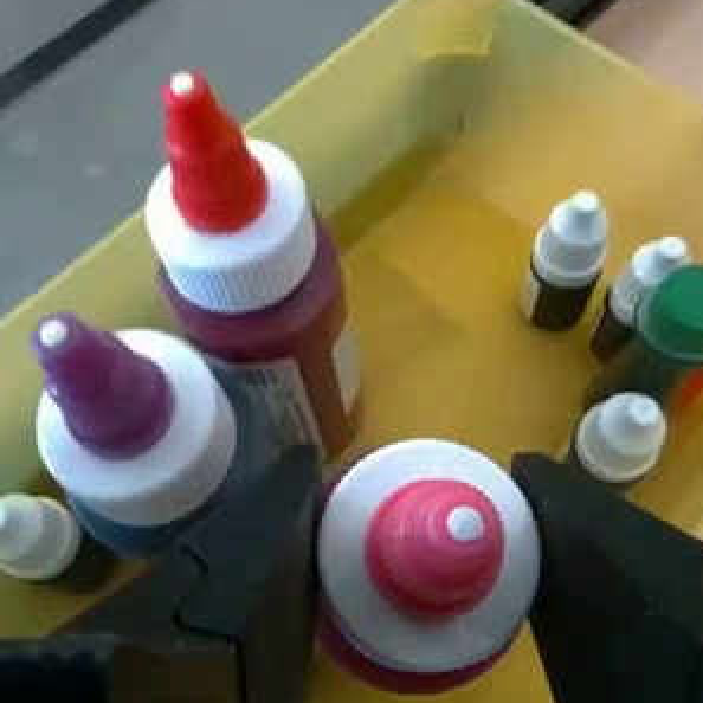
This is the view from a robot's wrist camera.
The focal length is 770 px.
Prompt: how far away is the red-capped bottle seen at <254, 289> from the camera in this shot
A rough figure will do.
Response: Depth: 13 centimetres.

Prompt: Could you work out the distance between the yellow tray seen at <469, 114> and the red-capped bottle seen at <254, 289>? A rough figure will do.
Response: Roughly 12 centimetres in a straight line.

